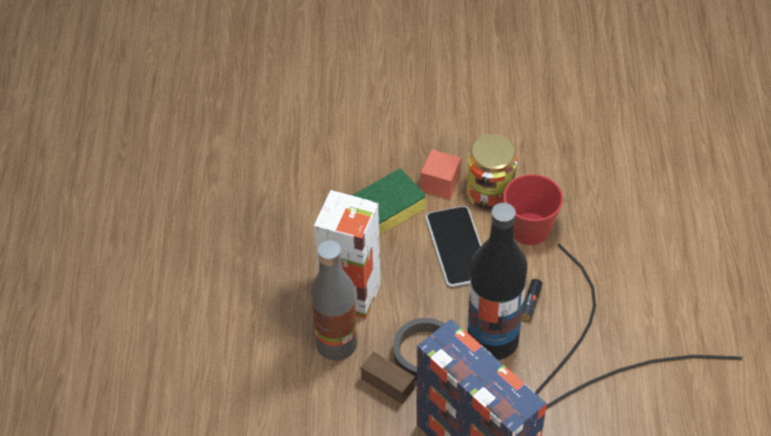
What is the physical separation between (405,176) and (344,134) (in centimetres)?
15.6

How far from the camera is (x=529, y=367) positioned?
203.8 cm

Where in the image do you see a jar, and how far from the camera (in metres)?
(490,170), 2.130 metres

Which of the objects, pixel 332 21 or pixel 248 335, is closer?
pixel 248 335

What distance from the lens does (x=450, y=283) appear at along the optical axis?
2.118 m

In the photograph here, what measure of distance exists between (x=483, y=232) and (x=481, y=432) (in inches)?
17.62

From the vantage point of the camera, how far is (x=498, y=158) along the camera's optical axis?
213.5cm

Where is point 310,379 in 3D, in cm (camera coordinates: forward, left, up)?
(203.1, 10.7, -23.0)

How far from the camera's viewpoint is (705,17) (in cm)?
245.8

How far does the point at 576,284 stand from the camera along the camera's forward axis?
212.3cm

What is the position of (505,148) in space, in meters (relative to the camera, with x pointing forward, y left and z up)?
(2.147, -0.180, 0.105)

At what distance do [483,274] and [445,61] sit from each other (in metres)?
0.611

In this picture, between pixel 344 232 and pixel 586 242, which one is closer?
pixel 344 232

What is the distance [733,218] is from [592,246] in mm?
227

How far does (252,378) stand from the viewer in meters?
2.034

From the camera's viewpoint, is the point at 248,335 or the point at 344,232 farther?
the point at 248,335

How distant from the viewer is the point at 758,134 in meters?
2.295

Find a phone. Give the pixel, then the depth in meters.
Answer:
(454,242), 2.163 meters

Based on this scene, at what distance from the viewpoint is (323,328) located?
198.9 cm
